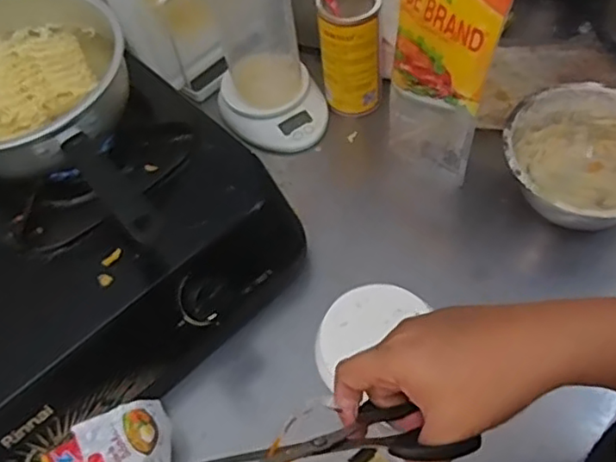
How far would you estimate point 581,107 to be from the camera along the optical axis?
2.120ft

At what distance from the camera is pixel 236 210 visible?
1.884ft

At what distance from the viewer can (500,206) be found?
2.181ft

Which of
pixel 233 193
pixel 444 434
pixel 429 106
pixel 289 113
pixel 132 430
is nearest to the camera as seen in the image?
pixel 444 434

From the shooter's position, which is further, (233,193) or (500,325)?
(233,193)

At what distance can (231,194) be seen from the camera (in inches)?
22.53

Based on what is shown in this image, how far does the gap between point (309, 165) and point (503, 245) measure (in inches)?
9.13

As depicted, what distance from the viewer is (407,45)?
0.60 meters

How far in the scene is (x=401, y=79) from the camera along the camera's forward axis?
63.2cm

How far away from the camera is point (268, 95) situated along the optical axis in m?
0.74

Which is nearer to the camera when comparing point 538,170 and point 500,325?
point 500,325

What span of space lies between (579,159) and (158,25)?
498 millimetres

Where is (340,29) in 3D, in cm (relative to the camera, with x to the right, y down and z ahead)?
(3.5, -21.4, 65.2)

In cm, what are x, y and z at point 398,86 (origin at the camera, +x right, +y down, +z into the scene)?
(9.5, -15.1, 63.9)

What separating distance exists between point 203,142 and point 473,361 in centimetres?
37.3

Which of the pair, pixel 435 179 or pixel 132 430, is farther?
pixel 435 179

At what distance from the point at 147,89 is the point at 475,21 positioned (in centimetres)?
33.0

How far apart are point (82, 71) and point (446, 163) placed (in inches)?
14.86

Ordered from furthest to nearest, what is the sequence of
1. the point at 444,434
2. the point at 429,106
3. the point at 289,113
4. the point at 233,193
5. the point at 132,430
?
1. the point at 289,113
2. the point at 429,106
3. the point at 233,193
4. the point at 132,430
5. the point at 444,434

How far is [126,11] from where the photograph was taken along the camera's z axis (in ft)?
2.23

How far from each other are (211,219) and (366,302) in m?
0.16

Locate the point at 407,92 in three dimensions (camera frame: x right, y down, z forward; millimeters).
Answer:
(104, -144, 637)

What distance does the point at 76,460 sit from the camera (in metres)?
0.49
